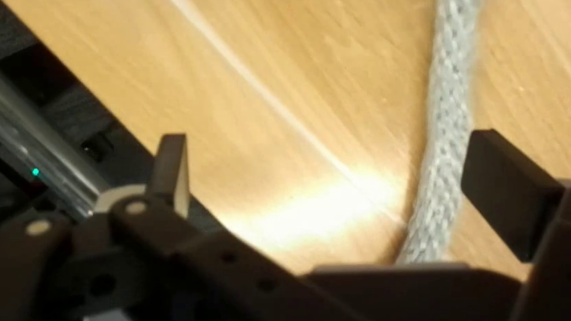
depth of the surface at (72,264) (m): 0.102
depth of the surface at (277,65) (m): 0.210
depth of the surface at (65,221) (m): 0.104
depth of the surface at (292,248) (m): 0.246
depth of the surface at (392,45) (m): 0.209
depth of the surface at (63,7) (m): 0.194
